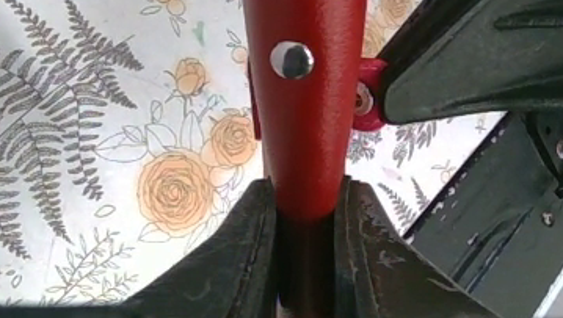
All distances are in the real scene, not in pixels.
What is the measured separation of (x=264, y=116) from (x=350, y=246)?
27 millimetres

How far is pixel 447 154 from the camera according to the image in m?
0.438

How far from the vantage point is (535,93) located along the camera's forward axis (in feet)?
0.554

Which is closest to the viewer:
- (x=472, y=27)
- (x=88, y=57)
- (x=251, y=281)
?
(x=251, y=281)

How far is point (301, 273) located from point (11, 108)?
20.3 centimetres

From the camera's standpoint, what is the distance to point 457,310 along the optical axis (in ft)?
0.254

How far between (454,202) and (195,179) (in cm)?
18.5

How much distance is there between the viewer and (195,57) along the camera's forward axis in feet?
1.113

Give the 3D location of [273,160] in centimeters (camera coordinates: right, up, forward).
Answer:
(-0.1, 0.0, 11.8)

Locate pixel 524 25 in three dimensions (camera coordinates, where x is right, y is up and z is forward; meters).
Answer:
(0.059, 0.032, 0.158)

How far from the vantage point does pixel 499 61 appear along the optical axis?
0.164 m

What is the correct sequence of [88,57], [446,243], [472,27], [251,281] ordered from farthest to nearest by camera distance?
1. [446,243]
2. [88,57]
3. [472,27]
4. [251,281]

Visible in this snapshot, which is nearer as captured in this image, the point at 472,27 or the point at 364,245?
the point at 364,245

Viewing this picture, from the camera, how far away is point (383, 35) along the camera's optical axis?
411mm

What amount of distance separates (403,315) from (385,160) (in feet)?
1.101

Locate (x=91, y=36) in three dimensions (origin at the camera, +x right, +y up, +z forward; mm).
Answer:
(-86, 56, 311)

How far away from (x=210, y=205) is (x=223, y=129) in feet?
0.129

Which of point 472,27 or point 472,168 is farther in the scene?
point 472,168

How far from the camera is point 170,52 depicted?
0.332 meters

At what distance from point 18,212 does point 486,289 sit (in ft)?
0.979

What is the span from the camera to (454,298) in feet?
0.269

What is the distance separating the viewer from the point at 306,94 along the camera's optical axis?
107 mm

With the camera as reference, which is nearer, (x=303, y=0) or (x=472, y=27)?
(x=303, y=0)
